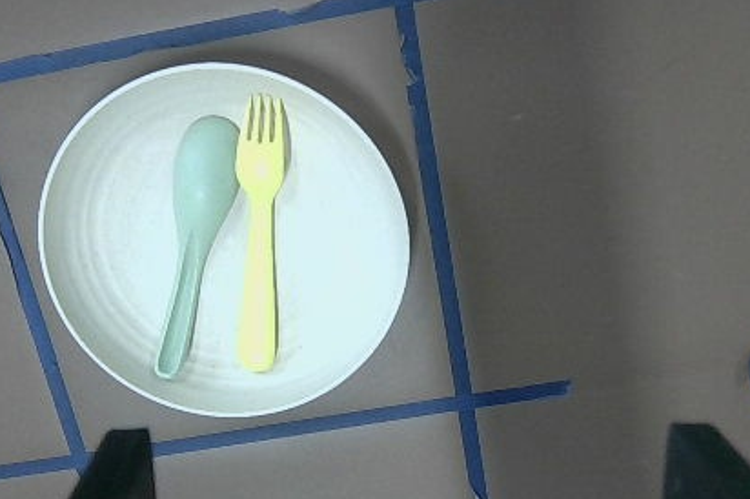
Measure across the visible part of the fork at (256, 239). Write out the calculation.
Real span ≈ 15.5 cm
Edge pixels: (252, 370), (261, 95)
Span in pixels = √((261 - 252)² + (370 - 95)²) = 275 px
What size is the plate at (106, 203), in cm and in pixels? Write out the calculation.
Real span ≈ 19.8 cm
Edge pixels: (92, 109), (353, 371)
Span in pixels = √((353 - 92)² + (371 - 109)²) = 370 px
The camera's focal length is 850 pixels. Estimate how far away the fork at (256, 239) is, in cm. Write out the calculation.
Distance = focal length × real span / span in pixels = 850 × 15.5 / 275 = 47.9 cm
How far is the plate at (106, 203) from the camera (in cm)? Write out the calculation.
Distance = focal length × real span / span in pixels = 850 × 19.8 / 370 = 45.5 cm
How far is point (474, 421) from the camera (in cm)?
51.1
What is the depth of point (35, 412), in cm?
51.9
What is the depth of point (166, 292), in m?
0.490
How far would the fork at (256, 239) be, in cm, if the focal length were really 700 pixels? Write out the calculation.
Distance = focal length × real span / span in pixels = 700 × 15.5 / 275 = 39.5 cm
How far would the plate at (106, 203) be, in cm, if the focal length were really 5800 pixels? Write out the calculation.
Distance = focal length × real span / span in pixels = 5800 × 19.8 / 370 = 310.4 cm
